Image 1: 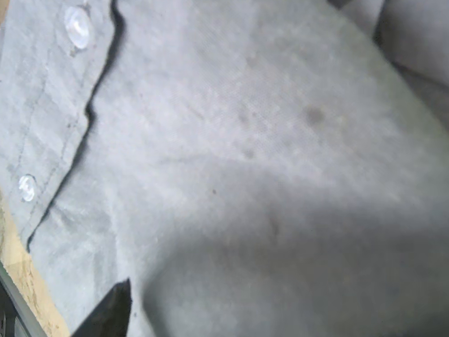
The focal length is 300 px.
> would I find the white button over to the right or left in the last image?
Left.
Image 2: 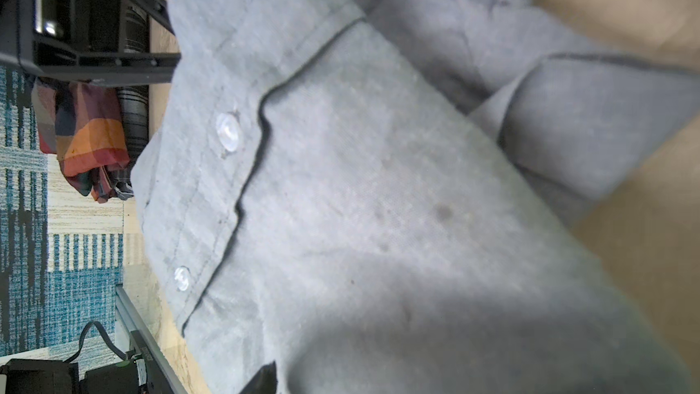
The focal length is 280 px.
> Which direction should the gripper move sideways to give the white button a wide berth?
Right.
